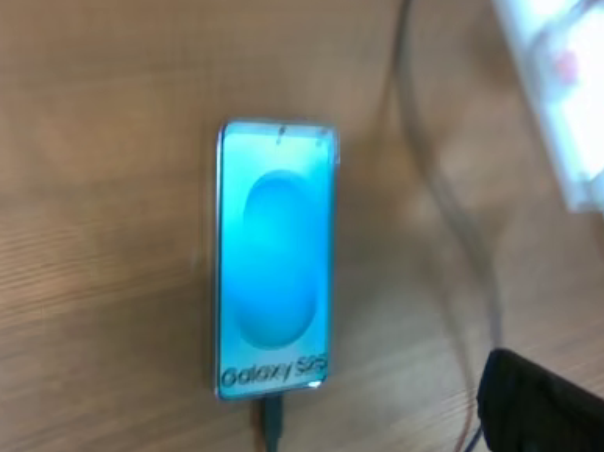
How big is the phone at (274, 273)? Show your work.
Physical size: about 14.6 cm
Edges: (272, 391), (278, 123)
Size in pixels = sqrt((278 - 272)^2 + (391 - 123)^2) = 268 px
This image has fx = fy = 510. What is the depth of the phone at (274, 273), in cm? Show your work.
Depth = focal length * physical size / size in pixels = 510 * 14.6 / 268 = 27.8 cm
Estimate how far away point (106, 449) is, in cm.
24.8
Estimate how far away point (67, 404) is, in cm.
24.0
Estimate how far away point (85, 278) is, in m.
0.24
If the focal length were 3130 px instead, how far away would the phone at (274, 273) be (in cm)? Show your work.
Depth = focal length * physical size / size in pixels = 3130 * 14.6 / 268 = 170.5 cm
